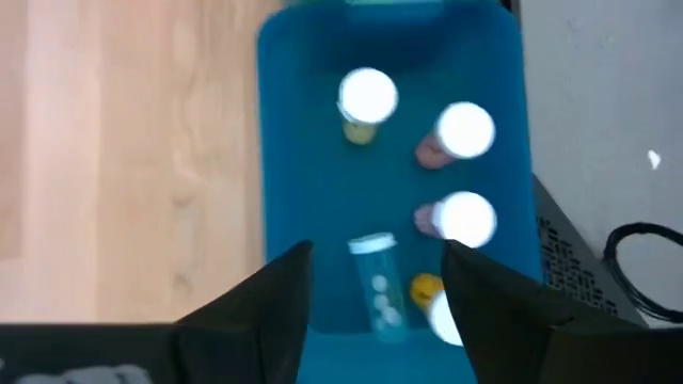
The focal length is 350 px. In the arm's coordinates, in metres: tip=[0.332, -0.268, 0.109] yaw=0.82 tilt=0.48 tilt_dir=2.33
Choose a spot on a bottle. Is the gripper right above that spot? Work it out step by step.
Bottle: pixel (370, 246)
Where the gripper would land: (355, 244)
Error right in the image ≈ 0.008 m
Error up in the image ≈ 0.000 m
Image right, in the arm's axes = (cos(yaw), sin(yaw)) = (cos(0.82), sin(0.82)) = (0.682, 0.731)
Image up, in the arm's axes = (-sin(yaw), cos(yaw)) = (-0.731, 0.682)
Move = error right × image right + error up × image up = 0.008 × (0.682, 0.731) + 0.000 × (-0.731, 0.682) = (0.005, 0.006) m
Goal = tip + move = (0.332, -0.268) + (0.005, 0.006) = (0.337, -0.262) m
Distance to move = √(0.005² + 0.006²) = 0.008 m
Lined up (within 0.02 m)? 0.008 < 0.02, so yes
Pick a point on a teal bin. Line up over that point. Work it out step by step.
Teal bin: pixel (345, 190)
Where the gripper would land: (355, 244)
Error right in the image ≈ -0.005 m
Error up in the image ≈ 0.035 m
Image right, in the arm's axes = (cos(yaw), sin(yaw)) = (cos(0.82), sin(0.82)) = (0.682, 0.731)
Image up, in the arm's axes = (-sin(yaw), cos(yaw)) = (-0.731, 0.682)
Move = error right × image right + error up × image up = -0.005 × (0.682, 0.731) + 0.035 × (-0.731, 0.682) = (-0.029, 0.020) m
Goal = tip + move = (0.332, -0.268) + (-0.029, 0.020) = (0.303, -0.248) m
Distance to move = √((-0.029)² + 0.020²) = 0.035 m
Lined up before the move (within 0.02 m)? 0.035 ≥ 0.02, so no
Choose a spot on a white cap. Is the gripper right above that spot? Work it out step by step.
White cap: pixel (465, 127)
Where the gripper would land: (355, 244)
Error right in the image ≈ 0.049 m
Error up in the image ≈ 0.057 m
Image right, in the arm's axes = (cos(yaw), sin(yaw)) = (cos(0.82), sin(0.82)) = (0.682, 0.731)
Image up, in the arm's axes = (-sin(yaw), cos(yaw)) = (-0.731, 0.682)
Move = error right × image right + error up × image up = 0.049 × (0.682, 0.731) + 0.057 × (-0.731, 0.682) = (-0.008, 0.075) m
Goal = tip + move = (0.332, -0.268) + (-0.008, 0.075) = (0.324, -0.193) m
Distance to move = √((-0.008)² + 0.075²) = 0.075 m
Lined up (within 0.02 m)? 0.075 ≥ 0.02, so no
